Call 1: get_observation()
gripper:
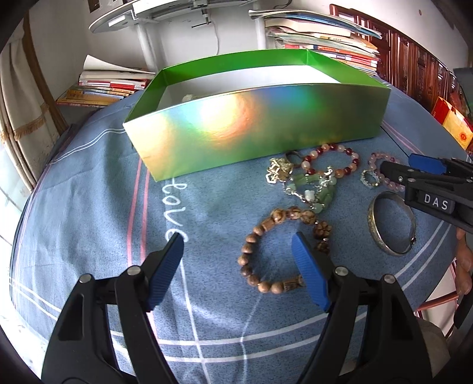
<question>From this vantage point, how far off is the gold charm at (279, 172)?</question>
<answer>15.3 centimetres</answer>
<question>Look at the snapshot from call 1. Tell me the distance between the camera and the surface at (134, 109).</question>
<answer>13.7 centimetres</answer>
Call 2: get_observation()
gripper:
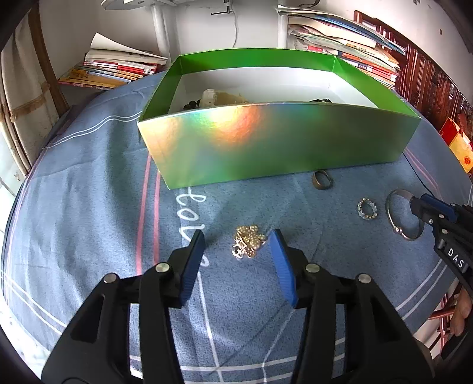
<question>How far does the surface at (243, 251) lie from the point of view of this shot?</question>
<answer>11.9 centimetres</answer>
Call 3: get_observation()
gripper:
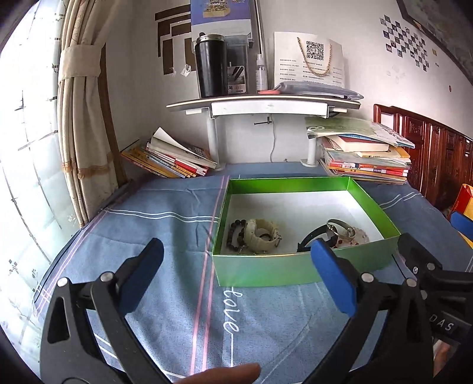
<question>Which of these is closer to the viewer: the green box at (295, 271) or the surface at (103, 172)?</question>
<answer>the green box at (295, 271)</answer>
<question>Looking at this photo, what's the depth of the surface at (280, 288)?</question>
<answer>22.5 centimetres</answer>
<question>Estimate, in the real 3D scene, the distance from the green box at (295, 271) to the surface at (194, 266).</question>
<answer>15.8 centimetres</answer>
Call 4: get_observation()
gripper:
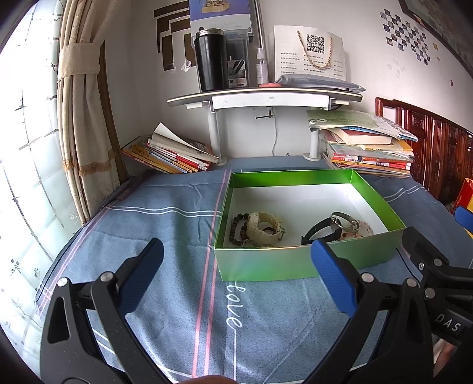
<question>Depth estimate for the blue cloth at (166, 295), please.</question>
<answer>21.1 centimetres</answer>
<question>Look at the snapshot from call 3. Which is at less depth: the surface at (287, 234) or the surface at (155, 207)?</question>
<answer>the surface at (287, 234)</answer>
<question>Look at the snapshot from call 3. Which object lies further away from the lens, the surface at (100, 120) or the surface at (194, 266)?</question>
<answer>the surface at (100, 120)</answer>
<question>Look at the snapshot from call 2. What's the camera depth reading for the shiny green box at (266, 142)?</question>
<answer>12.5 centimetres</answer>
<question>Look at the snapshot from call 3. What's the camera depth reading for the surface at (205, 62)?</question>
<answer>33.1 centimetres</answer>
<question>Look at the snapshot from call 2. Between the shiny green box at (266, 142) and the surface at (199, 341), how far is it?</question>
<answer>14.6 centimetres</answer>
